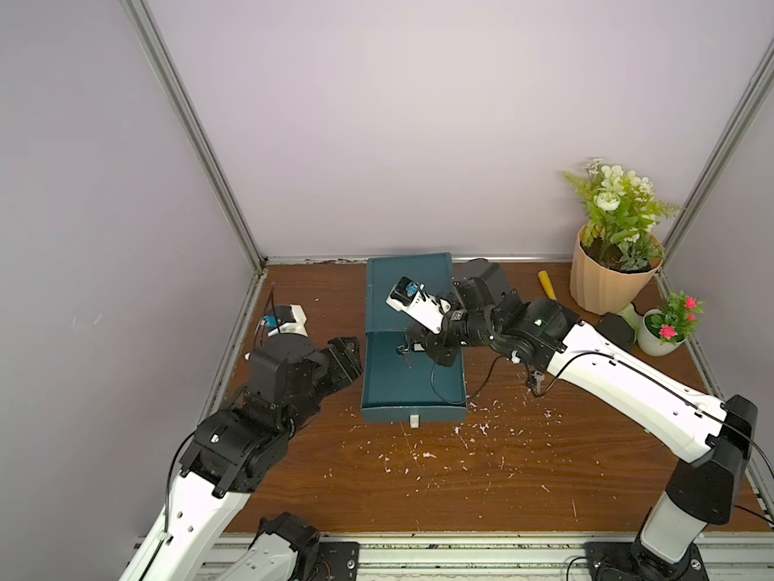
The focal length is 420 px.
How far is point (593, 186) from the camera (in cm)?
95.6
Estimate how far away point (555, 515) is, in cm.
80.6
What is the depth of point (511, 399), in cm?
95.8
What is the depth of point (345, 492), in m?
0.837
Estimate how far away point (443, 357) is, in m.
0.637
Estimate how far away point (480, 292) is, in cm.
53.6
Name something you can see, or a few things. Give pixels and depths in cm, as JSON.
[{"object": "large peach pot plant", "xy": [618, 253], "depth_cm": 103.1}, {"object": "small white pot pink flowers", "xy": [662, 331], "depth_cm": 92.8}]
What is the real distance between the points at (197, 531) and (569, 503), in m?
0.658
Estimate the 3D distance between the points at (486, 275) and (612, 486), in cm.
57.5
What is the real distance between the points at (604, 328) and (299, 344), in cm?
82.3
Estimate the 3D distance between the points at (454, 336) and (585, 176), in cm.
58.0
